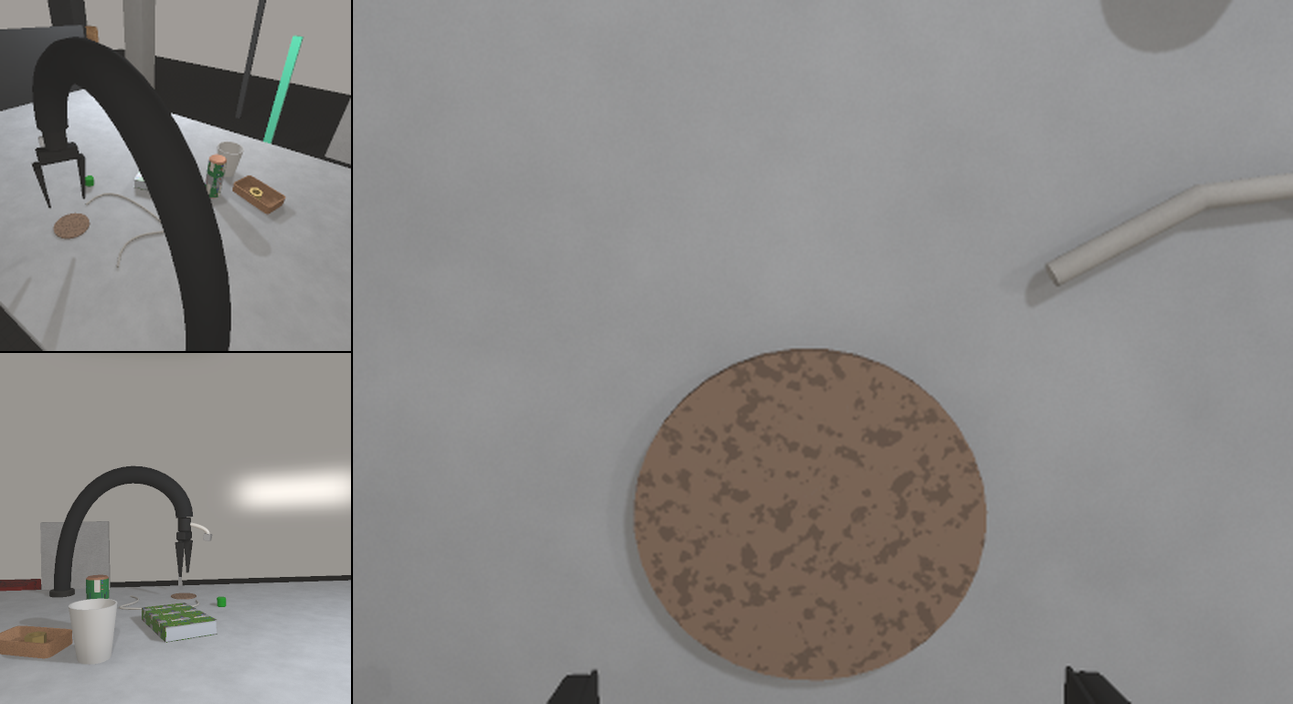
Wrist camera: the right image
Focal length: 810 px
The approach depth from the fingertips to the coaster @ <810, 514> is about 7 centimetres.
